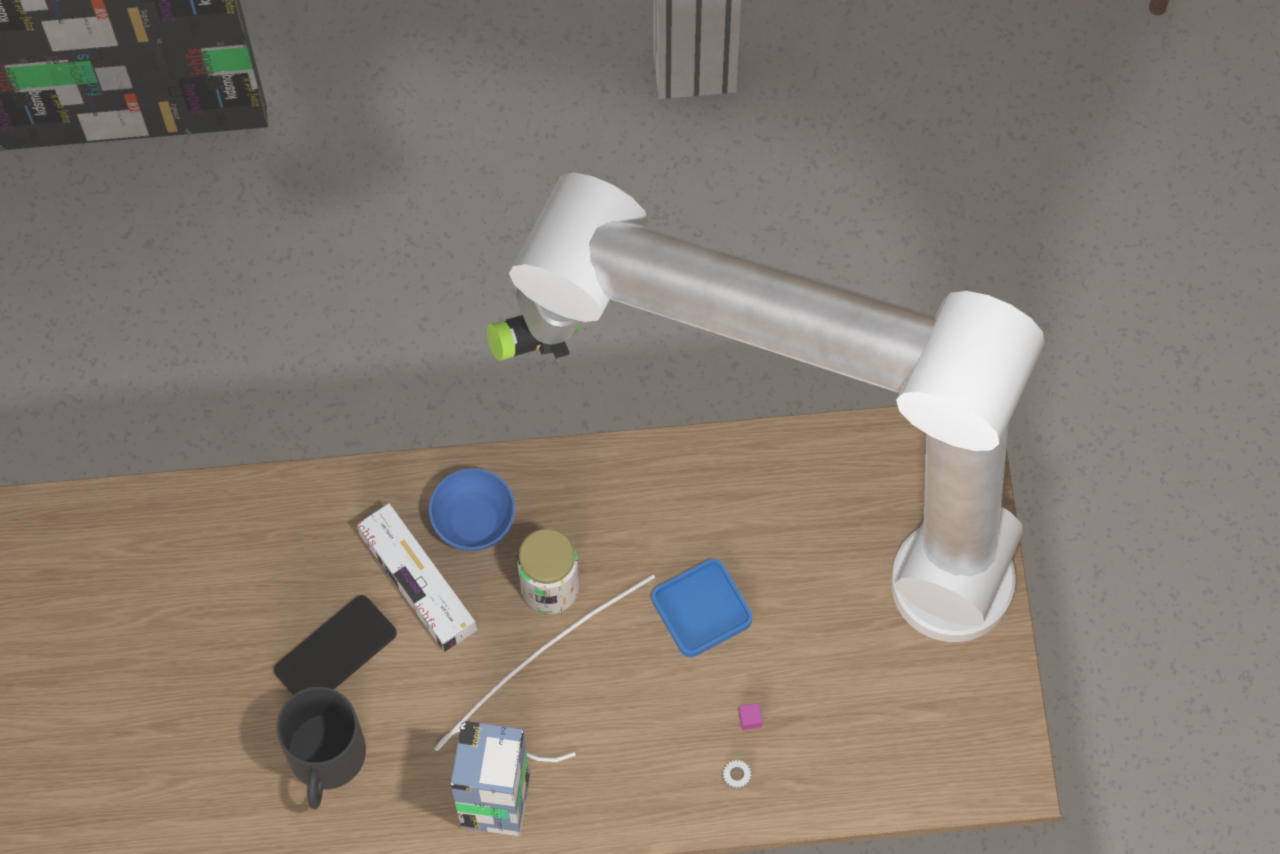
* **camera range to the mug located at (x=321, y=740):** 3.51 m
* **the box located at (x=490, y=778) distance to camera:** 3.29 m
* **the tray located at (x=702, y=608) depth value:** 3.56 m
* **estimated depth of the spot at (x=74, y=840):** 3.47 m
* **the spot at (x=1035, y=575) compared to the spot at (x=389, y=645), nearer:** the spot at (x=389, y=645)
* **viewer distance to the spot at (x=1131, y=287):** 4.70 m
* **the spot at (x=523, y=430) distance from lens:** 4.62 m
